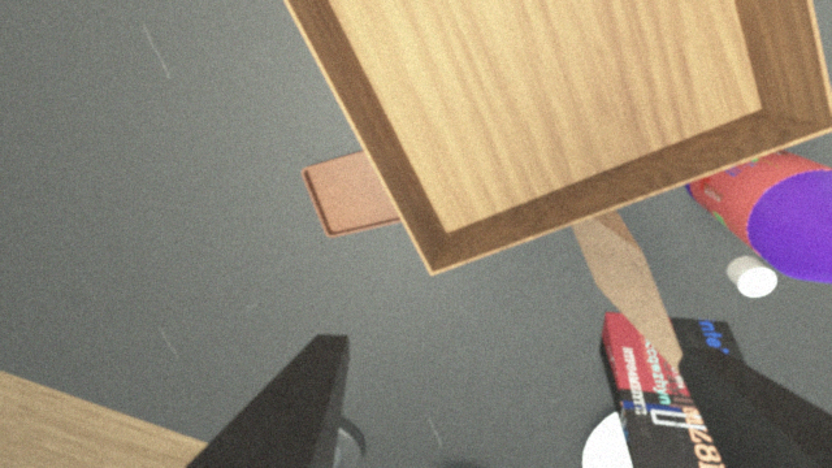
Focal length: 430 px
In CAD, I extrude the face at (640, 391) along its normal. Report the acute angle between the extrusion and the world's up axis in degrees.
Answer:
74
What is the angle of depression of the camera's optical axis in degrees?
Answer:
64
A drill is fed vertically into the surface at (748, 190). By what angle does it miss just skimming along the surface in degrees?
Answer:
0
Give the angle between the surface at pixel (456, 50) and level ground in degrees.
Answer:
0
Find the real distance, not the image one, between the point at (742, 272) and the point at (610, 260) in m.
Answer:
0.133
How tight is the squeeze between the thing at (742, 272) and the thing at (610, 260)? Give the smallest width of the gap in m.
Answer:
0.072
